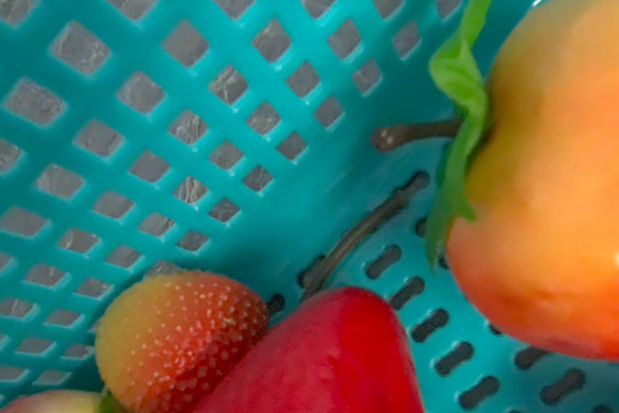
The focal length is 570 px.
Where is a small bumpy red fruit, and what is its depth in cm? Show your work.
Location: (183, 325)
Opposite edges: (116, 397), (226, 277)
Span in the image = √((226 - 116)² + (397 - 277)²) = 163 px
Real span ≈ 3.5 cm
Depth = focal length × real span / span in the image = 570 × 3.5 / 163 = 12.2 cm
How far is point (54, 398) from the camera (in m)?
0.13
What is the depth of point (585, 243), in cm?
8.5
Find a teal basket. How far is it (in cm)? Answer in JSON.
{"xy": [37, 41], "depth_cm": 7.8}
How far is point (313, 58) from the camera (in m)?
0.11
